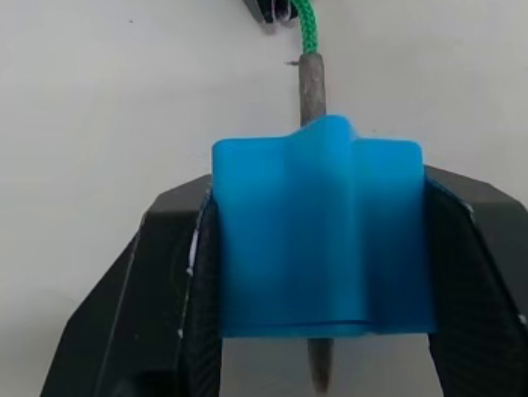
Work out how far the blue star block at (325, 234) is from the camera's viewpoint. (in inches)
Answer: 3.1 inches
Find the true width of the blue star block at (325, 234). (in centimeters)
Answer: 2.8 centimeters
